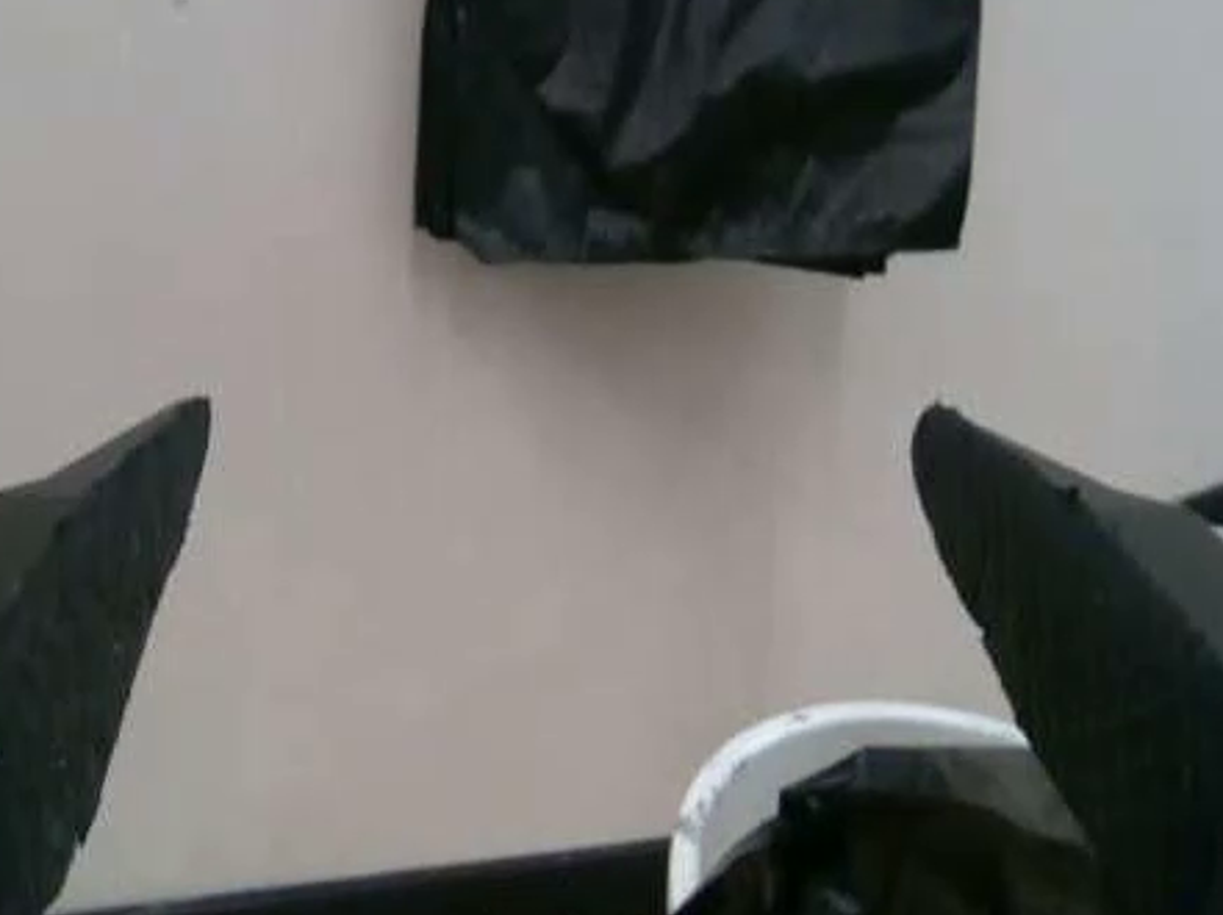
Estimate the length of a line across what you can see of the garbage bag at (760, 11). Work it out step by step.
Physical span ≈ 29.2 cm
Endpoints: (431, 1), (977, 18)
Span in the image = √((977 − 431)² + (18 − 1)²) = 546 px
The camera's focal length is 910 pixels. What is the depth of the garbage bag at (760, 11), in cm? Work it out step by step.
Distance = focal length × physical span ÷ span in the image = 910 × 29.2 ÷ 546 = 48.7 cm
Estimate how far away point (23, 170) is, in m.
0.505
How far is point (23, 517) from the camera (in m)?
0.094
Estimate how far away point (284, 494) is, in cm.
57.8
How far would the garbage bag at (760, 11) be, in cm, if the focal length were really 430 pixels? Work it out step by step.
Distance = focal length × physical span ÷ span in the image = 430 × 29.2 ÷ 546 = 23.0 cm
